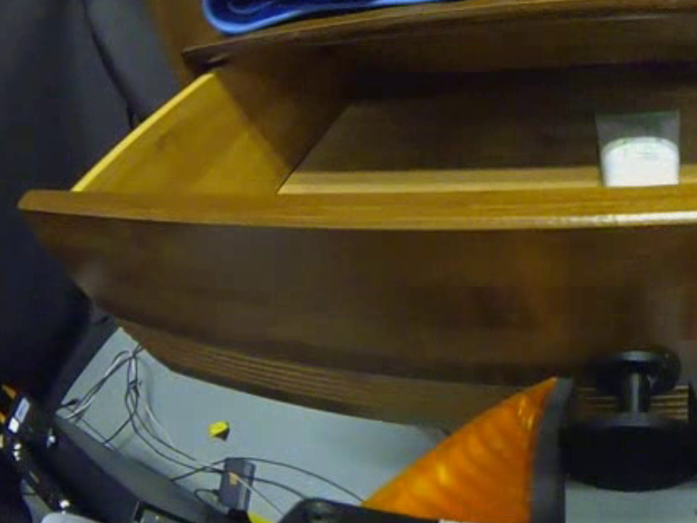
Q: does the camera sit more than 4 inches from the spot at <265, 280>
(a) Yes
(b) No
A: (a)
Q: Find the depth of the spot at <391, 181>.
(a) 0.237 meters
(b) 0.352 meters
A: (b)
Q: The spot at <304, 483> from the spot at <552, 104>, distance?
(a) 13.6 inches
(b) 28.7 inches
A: (b)
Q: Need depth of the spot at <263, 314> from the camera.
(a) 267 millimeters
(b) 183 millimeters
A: (b)
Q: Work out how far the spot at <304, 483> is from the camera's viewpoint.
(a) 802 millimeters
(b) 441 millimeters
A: (a)
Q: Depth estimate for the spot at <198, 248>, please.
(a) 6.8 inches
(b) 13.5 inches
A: (a)
